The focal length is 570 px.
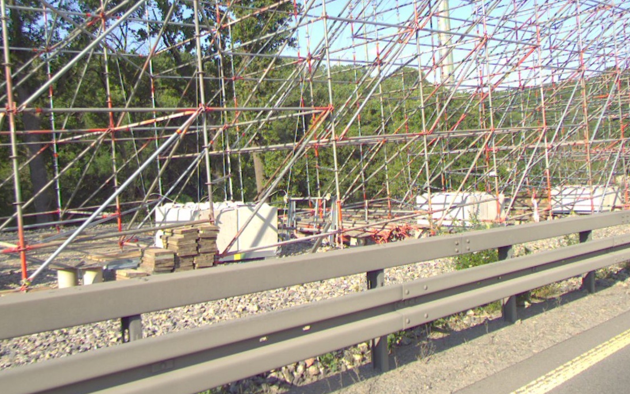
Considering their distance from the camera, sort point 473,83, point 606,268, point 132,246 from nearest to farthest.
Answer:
1. point 606,268
2. point 132,246
3. point 473,83

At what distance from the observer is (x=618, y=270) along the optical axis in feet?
26.6

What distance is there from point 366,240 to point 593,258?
5902mm

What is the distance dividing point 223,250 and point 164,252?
5.99 ft

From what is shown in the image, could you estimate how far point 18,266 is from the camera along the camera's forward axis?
903 cm

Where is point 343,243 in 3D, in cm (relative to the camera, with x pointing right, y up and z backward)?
(55, -90, -1178)

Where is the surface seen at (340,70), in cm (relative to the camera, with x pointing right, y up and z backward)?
(72, 349, -1636)

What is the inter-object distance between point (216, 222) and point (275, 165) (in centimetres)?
2044

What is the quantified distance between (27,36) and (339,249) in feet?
75.5

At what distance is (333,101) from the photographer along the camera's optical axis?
9.58 m

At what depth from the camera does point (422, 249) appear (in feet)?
35.4

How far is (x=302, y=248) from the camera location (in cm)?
1099

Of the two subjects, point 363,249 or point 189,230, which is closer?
point 189,230

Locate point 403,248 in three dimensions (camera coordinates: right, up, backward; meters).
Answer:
(1.65, -0.92, -11.09)

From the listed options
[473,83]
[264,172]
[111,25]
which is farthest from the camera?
[264,172]

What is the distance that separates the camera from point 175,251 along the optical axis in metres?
7.44

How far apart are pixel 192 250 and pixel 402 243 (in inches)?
205

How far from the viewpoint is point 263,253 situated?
380 inches

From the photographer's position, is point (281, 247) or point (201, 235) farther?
point (281, 247)

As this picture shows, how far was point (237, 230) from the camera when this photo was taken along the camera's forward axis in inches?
368

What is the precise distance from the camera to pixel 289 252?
10.2 metres

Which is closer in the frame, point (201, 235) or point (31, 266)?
point (201, 235)

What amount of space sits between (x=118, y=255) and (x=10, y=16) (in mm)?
4971
